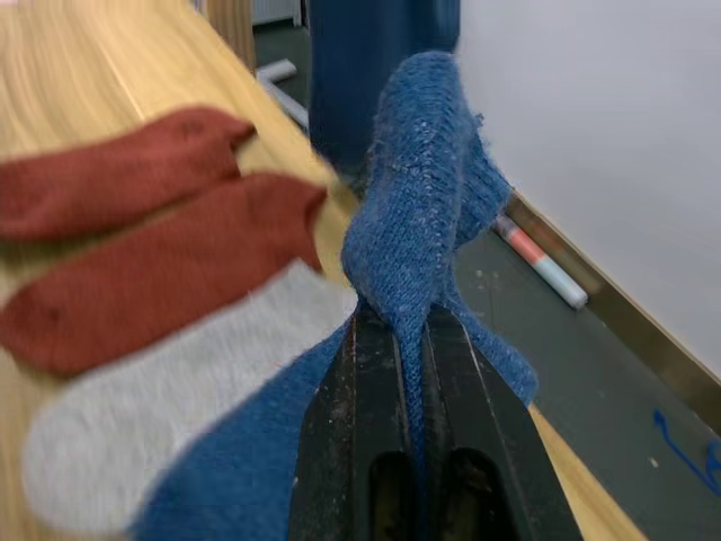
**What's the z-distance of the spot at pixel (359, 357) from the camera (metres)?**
0.072 m

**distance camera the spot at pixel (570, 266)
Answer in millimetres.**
1081 mm

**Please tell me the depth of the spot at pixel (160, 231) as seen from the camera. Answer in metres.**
0.258 m

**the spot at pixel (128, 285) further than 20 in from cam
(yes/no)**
no

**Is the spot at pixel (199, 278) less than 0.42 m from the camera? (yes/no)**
yes

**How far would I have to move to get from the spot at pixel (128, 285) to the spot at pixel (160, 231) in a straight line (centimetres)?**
4.0 cm

